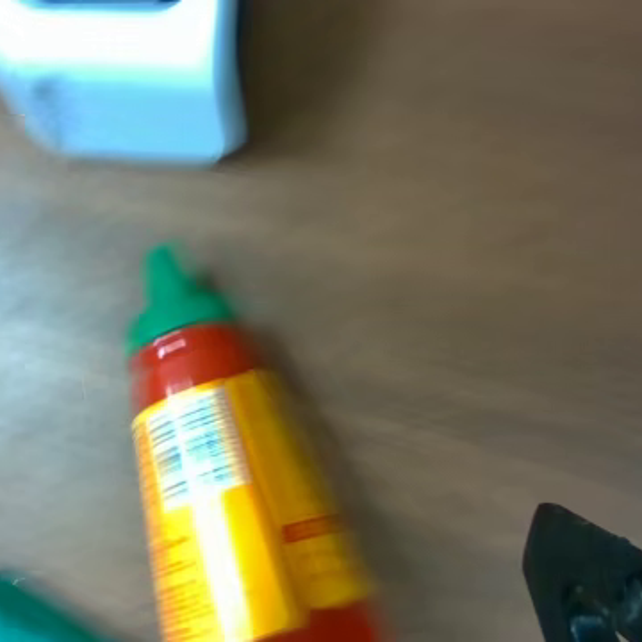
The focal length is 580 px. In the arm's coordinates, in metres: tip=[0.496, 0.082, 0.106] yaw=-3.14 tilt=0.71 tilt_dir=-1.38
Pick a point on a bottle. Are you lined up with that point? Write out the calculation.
Bottle: at (259, 576)
Where the gripper would land if lowered straight down: (293, 505)
Error right in the picture ≈ -0.009 m
Error up in the picture ≈ -0.019 m
Picture right, in the arm's axes = (cos(yaw), sin(yaw)) = (cos(-3.14), sin(-3.14)) = (-1.000, -0.002)
Picture up, in the arm's axes = (-sin(yaw), cos(yaw)) = (0.002, -1.000)
Move = error right * picture right + error up * picture up = -0.009 * (-1.000, -0.002) + (-0.019) * (0.002, -1.000) = (0.009, 0.019) m
Goal = tip + move = (0.496, 0.082) + (0.009, 0.019) = (0.505, 0.101) m
Length of the move = sqrt(0.009^2 + 0.019^2) = 0.021 m
Lined up (within 0.02 m)? 0.021 >= 0.02, so no
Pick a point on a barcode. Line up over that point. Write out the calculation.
Barcode: at (191, 425)
Where the gripper would land if lowered straight down: (293, 505)
Error right in the picture ≈ -0.032 m
Error up in the picture ≈ 0.024 m
Picture right, in the arm's axes = (cos(yaw), sin(yaw)) = (cos(-3.14), sin(-3.14)) = (-1.000, -0.002)
Picture up, in the arm's axes = (-sin(yaw), cos(yaw)) = (0.002, -1.000)
Move = error right * picture right + error up * picture up = -0.032 * (-1.000, -0.002) + 0.024 * (0.002, -1.000) = (0.032, -0.024) m
Goal = tip + move = (0.496, 0.082) + (0.032, -0.024) = (0.528, 0.058) m
Length of the move = sqrt(0.032^2 + (-0.024)^2) = 0.040 m
Lined up before moving (within 0.02 m)? 0.040 >= 0.02, so no
